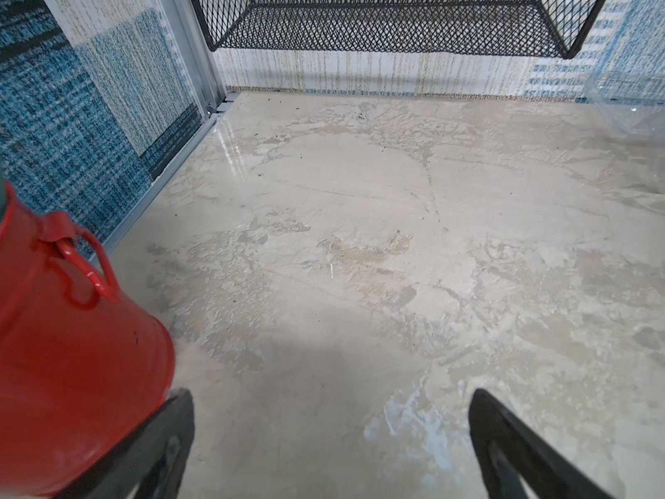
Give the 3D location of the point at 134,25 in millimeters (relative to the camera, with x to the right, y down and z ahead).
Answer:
(-215, -228, 297)

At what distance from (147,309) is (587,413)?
0.870 ft

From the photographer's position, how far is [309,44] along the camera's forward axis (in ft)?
1.03

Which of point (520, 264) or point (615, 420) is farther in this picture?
point (520, 264)

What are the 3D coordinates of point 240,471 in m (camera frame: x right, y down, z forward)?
(-0.045, 0.102, 0.139)

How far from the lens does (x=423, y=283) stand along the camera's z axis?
193 mm

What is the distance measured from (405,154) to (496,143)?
9.4 cm

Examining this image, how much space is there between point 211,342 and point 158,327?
3.2 centimetres

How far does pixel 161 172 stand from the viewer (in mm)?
294

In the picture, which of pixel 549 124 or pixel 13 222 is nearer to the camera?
pixel 13 222

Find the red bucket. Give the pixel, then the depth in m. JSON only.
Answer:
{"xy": [55, 345], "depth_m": 0.106}

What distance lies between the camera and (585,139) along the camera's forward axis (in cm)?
27.6

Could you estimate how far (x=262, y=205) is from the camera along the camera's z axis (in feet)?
0.80

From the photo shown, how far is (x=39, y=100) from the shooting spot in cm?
23.4

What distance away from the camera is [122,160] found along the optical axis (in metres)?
0.30

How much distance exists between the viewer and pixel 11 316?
0.300 feet

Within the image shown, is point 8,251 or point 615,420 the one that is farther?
point 615,420

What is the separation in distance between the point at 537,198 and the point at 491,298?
0.358ft
